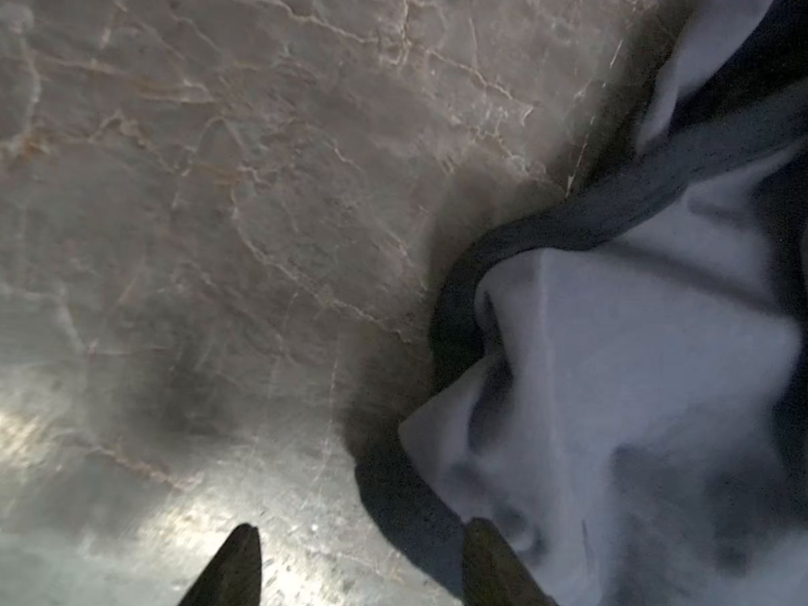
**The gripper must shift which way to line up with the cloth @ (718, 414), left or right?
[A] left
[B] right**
[B] right

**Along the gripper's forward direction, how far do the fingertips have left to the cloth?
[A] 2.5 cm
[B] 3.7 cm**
[B] 3.7 cm

